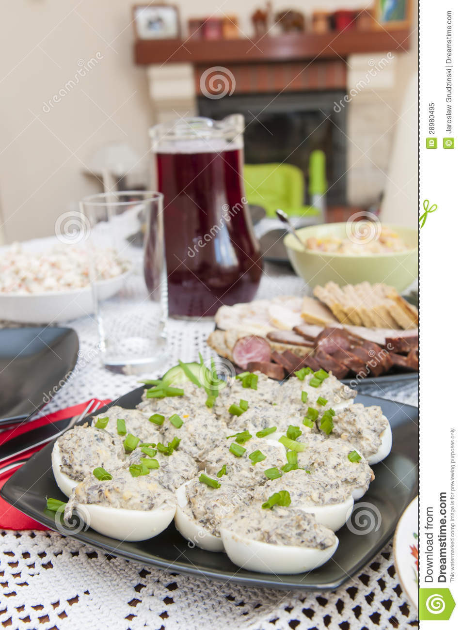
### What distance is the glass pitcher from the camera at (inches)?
38.0 in

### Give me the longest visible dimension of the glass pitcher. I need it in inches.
8.4 in

